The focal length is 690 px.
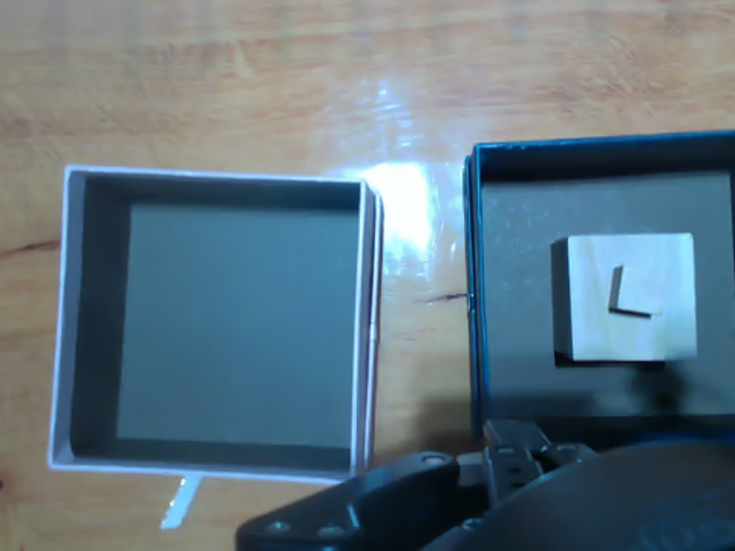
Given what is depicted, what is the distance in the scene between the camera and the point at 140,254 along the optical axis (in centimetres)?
40.8

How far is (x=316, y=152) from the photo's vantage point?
408mm

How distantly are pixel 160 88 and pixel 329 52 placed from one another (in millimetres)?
103

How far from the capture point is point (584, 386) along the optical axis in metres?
0.39

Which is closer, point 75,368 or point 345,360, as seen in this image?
point 75,368

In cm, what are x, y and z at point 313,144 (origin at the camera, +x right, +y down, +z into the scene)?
(-3.2, -7.7, 40.8)

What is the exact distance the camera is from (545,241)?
0.39 m

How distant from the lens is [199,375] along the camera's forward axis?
0.40 meters

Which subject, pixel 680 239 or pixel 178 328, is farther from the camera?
pixel 178 328

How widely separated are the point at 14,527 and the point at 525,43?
413 mm

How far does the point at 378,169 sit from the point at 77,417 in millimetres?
209

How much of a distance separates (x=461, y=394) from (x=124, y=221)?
217 mm

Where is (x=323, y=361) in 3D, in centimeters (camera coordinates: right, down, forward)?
(-2.5, 5.0, 39.9)

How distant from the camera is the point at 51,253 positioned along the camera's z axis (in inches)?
16.53

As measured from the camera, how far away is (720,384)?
0.38 metres

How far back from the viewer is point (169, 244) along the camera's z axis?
40.7 cm

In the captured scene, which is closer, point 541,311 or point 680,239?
point 680,239

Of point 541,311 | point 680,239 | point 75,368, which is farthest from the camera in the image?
point 541,311

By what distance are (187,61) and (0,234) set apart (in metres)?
0.15

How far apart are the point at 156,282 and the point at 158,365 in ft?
0.16

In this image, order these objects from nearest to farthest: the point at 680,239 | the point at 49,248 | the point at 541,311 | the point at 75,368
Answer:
1. the point at 680,239
2. the point at 75,368
3. the point at 541,311
4. the point at 49,248

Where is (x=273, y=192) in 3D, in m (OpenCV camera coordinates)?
(-0.049, -0.044, 0.364)

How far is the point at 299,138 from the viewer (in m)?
0.41
